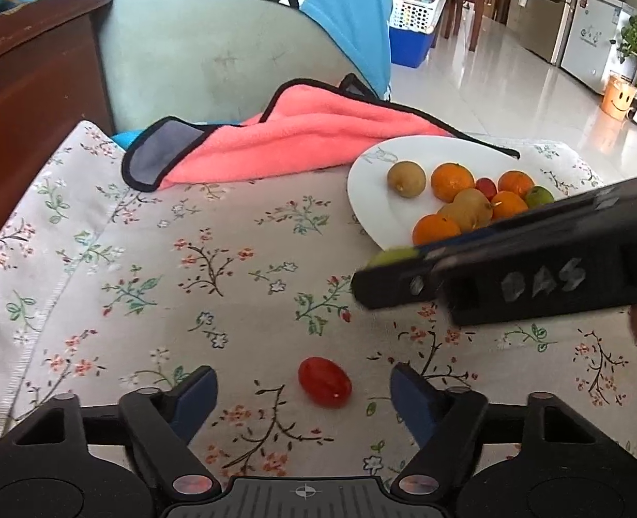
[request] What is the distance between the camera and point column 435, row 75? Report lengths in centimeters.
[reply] It's roughly 156.3cm from the lens.
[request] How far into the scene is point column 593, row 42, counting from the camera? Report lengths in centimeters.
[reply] 179.1cm, roughly.
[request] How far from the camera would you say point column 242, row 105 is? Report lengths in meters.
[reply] I'd estimate 0.394m.
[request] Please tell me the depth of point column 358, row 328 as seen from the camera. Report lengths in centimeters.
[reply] 20.4cm.
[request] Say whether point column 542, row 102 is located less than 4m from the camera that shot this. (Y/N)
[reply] Y
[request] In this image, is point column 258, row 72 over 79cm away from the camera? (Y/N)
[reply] N
